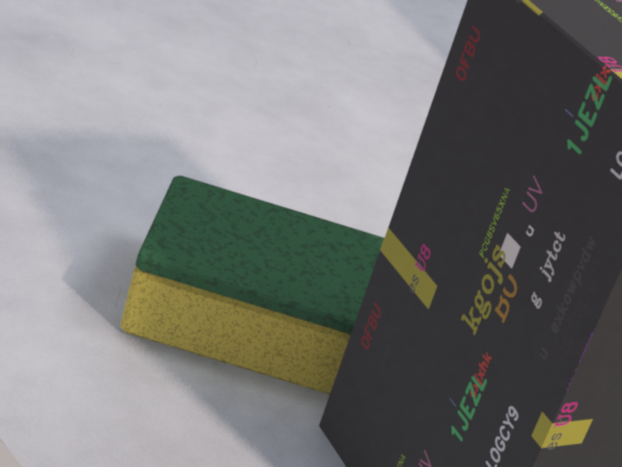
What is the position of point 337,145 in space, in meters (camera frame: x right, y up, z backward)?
(0.013, 0.043, -0.731)

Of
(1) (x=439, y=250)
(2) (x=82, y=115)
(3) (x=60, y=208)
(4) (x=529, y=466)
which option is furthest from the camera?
(2) (x=82, y=115)

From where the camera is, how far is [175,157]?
0.677 m

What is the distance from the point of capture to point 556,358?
0.421 metres

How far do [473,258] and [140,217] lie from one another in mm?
210

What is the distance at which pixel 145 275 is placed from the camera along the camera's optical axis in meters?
0.539

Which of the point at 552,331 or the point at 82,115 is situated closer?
the point at 552,331

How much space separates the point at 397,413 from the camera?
0.491 meters

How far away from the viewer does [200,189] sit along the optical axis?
587 mm

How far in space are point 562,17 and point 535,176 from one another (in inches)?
1.79

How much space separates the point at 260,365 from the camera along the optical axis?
21.66 inches

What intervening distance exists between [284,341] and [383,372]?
0.188 feet

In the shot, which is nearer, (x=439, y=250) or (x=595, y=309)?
(x=595, y=309)

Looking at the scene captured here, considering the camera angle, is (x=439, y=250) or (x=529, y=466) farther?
(x=439, y=250)

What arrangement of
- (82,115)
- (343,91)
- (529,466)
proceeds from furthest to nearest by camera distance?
(343,91) → (82,115) → (529,466)

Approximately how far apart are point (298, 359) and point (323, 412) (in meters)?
0.021

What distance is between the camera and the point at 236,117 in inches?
28.62

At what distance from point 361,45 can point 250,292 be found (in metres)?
0.339

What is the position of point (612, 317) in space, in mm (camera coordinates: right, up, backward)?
(82, -23, -407)

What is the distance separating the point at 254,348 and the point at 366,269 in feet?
0.181

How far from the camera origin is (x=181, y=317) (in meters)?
0.545

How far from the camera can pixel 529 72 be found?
428 millimetres

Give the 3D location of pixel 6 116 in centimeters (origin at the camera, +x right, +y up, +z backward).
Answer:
(-13.5, 5.2, -66.7)
